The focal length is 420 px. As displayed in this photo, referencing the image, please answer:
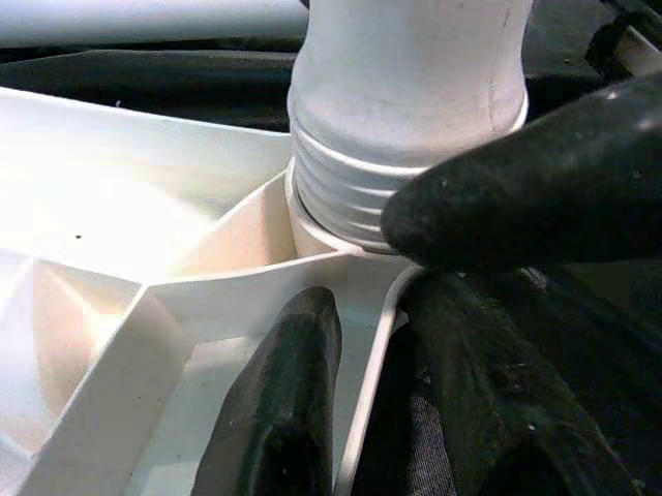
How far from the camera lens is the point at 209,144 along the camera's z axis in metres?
0.144

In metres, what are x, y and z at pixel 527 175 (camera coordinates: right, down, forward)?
(0.027, -0.010, 0.058)

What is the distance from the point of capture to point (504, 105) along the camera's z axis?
7.4 cm

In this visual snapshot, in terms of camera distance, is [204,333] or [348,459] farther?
[204,333]

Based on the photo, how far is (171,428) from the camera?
0.381 feet

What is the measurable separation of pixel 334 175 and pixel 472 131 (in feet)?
0.086

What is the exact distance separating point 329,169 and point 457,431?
5.1 cm

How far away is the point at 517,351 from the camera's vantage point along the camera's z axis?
65 millimetres

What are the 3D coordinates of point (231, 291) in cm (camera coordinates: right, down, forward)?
(-2.7, 1.2, 10.9)

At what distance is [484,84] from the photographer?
70 mm

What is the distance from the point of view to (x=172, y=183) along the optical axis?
6.49 inches

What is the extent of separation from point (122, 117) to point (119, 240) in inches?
1.78

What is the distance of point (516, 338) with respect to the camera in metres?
0.068

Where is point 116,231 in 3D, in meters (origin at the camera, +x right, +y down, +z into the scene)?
(-0.084, -0.006, 0.161)

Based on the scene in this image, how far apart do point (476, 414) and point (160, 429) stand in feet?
0.303

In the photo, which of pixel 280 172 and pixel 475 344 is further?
pixel 280 172

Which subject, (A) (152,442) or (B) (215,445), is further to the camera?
(A) (152,442)

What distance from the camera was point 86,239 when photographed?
0.522ft

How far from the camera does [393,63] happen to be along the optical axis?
6.7cm

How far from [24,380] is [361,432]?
99mm
